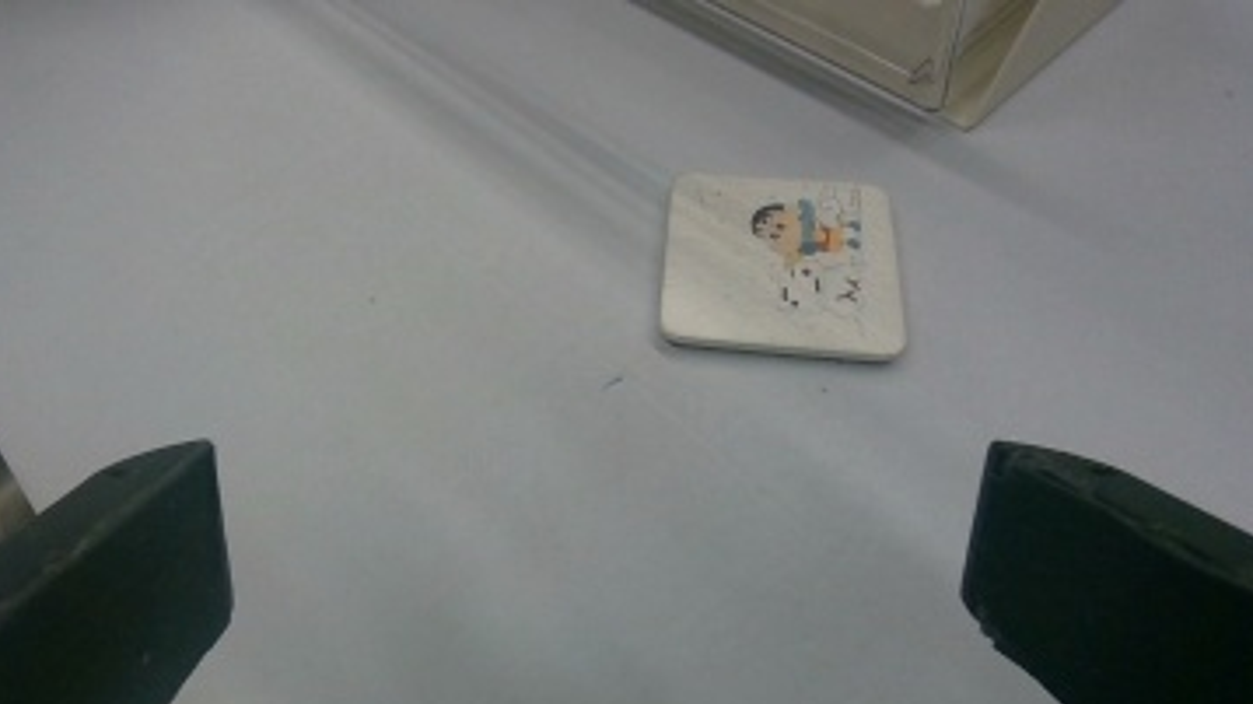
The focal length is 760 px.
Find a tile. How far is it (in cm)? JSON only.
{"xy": [782, 264], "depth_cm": 19.3}
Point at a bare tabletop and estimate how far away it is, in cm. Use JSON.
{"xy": [456, 527], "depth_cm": 16.7}
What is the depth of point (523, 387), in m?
0.185
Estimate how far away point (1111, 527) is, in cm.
7.0
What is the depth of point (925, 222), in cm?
20.3
